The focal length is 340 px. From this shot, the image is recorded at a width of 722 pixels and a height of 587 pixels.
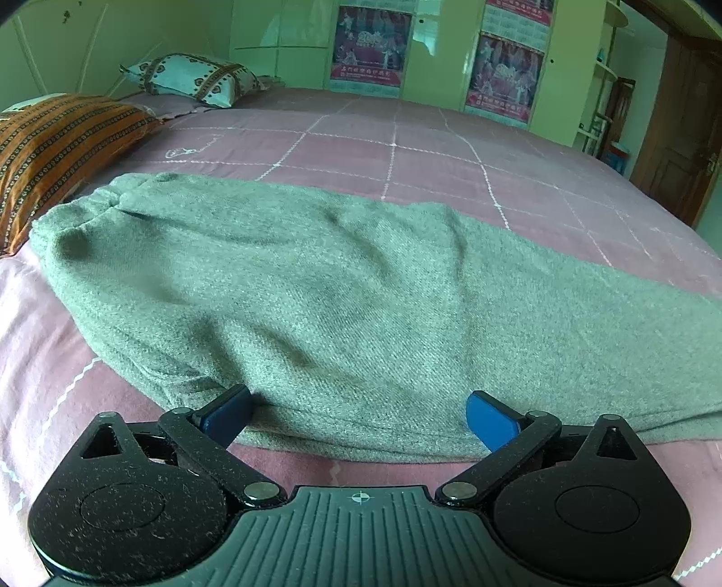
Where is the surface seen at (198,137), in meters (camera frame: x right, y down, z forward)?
(-0.291, -0.316, 0.498)

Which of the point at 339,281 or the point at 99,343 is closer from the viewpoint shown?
the point at 99,343

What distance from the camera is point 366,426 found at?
5.80 inches

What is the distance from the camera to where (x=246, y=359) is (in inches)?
6.26

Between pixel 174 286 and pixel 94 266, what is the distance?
2.59 inches

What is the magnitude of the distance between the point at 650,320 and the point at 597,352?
0.125 meters

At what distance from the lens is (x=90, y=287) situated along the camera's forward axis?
0.532ft

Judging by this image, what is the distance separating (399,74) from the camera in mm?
1491

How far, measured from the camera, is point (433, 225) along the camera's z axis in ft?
0.980

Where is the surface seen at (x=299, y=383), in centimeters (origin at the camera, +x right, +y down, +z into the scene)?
(-2.8, 3.2, 15.3)

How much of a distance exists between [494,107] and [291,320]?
195.9cm

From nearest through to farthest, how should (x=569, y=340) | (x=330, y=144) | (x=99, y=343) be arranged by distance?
(x=99, y=343), (x=569, y=340), (x=330, y=144)

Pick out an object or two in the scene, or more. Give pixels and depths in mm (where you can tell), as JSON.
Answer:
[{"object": "wooden door", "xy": [682, 136]}, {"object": "patterned pillow", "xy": [194, 79], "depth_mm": 652}, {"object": "orange striped pillow", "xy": [54, 145]}, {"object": "pink checked bedspread", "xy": [406, 149], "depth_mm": 527}]

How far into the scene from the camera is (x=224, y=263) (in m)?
0.221

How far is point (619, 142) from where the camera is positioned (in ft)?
12.409

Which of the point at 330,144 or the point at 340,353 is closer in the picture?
the point at 340,353

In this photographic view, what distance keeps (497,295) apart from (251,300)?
17.7 cm

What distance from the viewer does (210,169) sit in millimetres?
398
